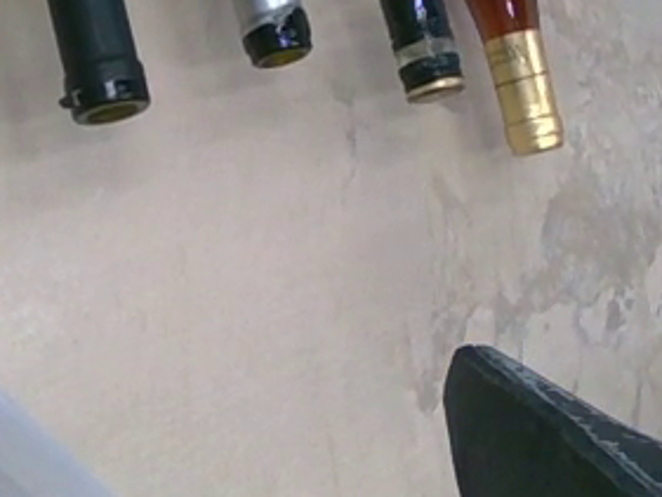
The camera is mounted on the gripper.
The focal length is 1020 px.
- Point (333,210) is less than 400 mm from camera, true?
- No.
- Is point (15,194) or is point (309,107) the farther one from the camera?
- Point (309,107).
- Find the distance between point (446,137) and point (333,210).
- Approximately 101 mm.
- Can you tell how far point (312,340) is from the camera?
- Approximately 464 mm.
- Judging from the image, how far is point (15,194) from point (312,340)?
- Approximately 153 mm.
